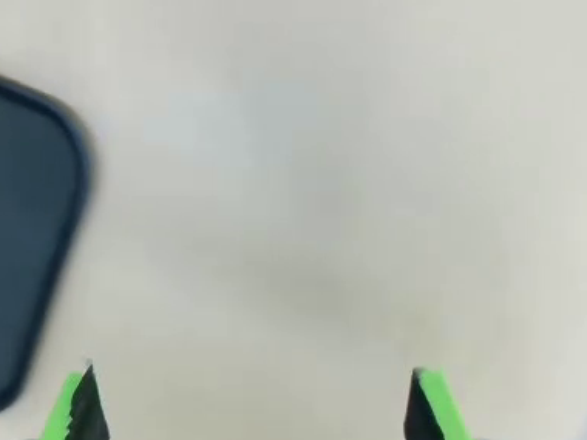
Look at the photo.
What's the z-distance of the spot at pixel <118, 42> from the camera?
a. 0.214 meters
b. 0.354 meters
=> b
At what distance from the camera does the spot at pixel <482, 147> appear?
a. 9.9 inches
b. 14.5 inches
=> b
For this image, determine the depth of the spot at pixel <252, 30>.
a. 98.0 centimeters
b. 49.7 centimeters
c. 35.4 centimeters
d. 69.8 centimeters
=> c
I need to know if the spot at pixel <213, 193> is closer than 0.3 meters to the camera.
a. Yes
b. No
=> b
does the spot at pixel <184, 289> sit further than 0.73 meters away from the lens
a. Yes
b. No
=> b
